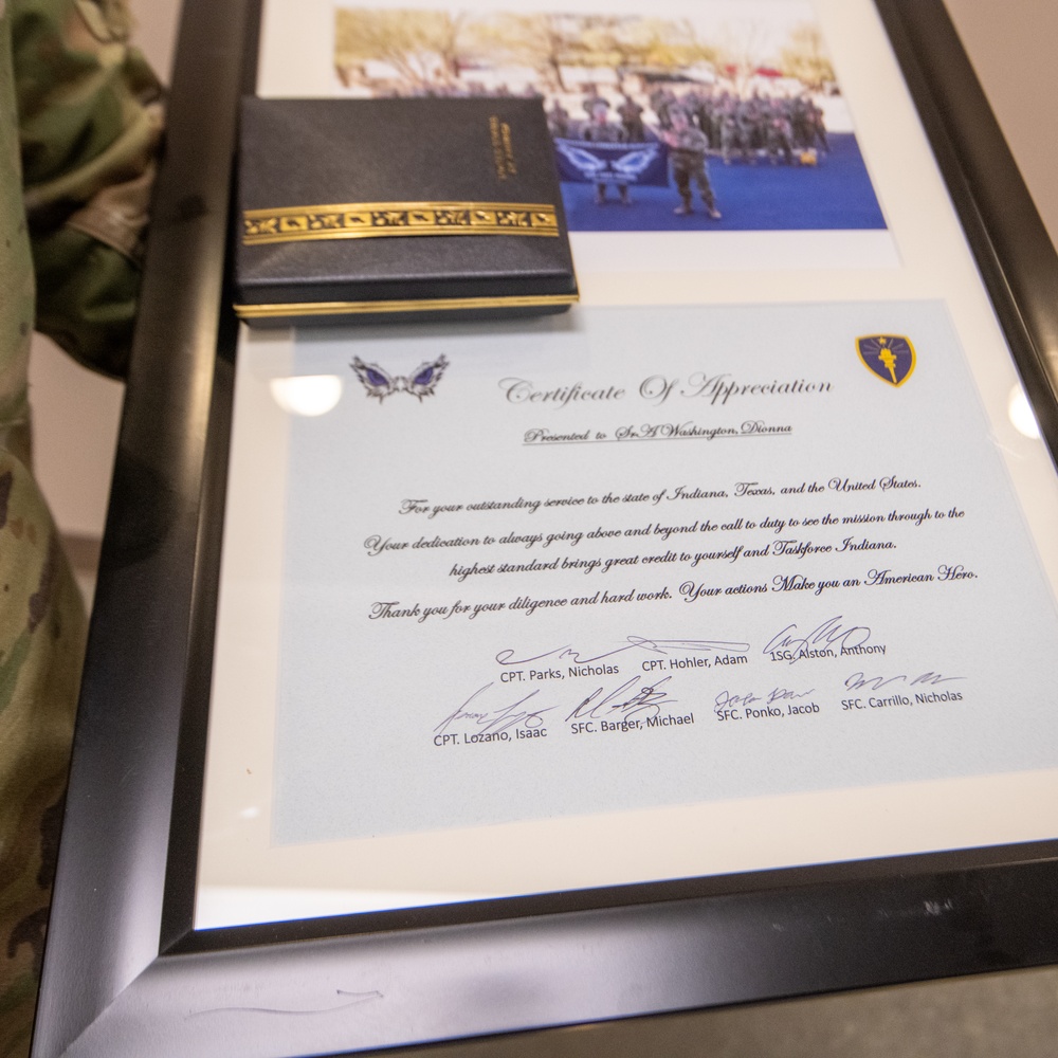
[request] What's the as-the-crow-flies distance from pixel (482, 121) to the gold trim on case near (409, 307)?
[reply] 63 mm
[request] What's the distance to the gold trim on case near (409, 307) from the camera position?
[reply] 329 mm
[request] Depth order question: does pixel (482, 121) come after pixel (265, 634) going away from the camera? Reply YES or NO.
[reply] YES
[request] What's the distance between pixel (265, 634) and pixel (745, 41)?
[reply] 248 mm
[request] Is pixel (747, 784) more remote from the camera than pixel (745, 41)? Reply YES or NO.
[reply] NO
